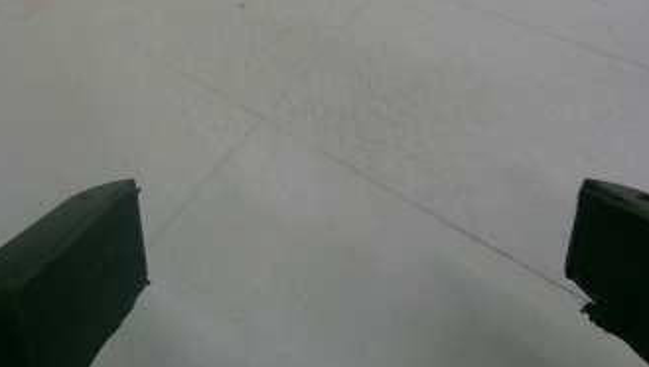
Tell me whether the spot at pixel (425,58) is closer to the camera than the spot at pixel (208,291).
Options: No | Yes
No
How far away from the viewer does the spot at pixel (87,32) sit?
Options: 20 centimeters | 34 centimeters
20 centimeters
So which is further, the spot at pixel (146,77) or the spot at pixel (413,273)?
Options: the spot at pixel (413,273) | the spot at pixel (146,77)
the spot at pixel (146,77)
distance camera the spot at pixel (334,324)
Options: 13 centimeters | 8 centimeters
13 centimeters
